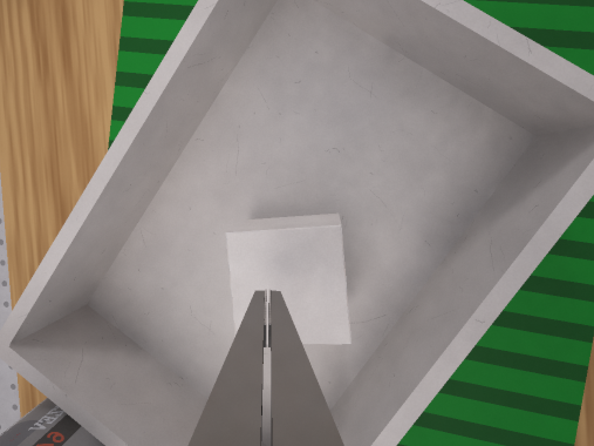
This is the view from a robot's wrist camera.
<question>Do you think the bin at pixel 306,130 or the block at pixel 293,272 is closer to the camera?</question>
<answer>The block.</answer>
<question>Do you think the surface at 390,79 or the surface at 61,223 is closer to the camera?</question>
<answer>The surface at 390,79.</answer>
<question>Do you think the surface at 241,288 or the surface at 311,129 is closer to the camera?</question>
<answer>The surface at 241,288.</answer>
<question>how far away is the surface at 554,399 from the camera in this shot</question>
<answer>21.9 centimeters.</answer>
<question>Say the depth of the surface at 559,262.</question>
<answer>20.9 centimeters.</answer>
